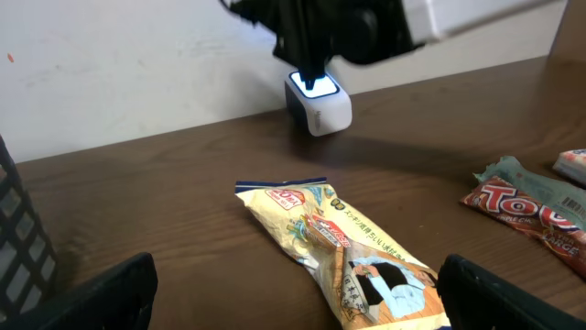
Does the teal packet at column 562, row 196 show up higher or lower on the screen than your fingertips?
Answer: higher
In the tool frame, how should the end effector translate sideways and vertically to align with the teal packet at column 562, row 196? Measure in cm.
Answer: right by 26.8 centimeters, down by 8.5 centimeters
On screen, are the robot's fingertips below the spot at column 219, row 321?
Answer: no
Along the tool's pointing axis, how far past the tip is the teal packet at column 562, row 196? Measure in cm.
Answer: ~18.1 centimeters
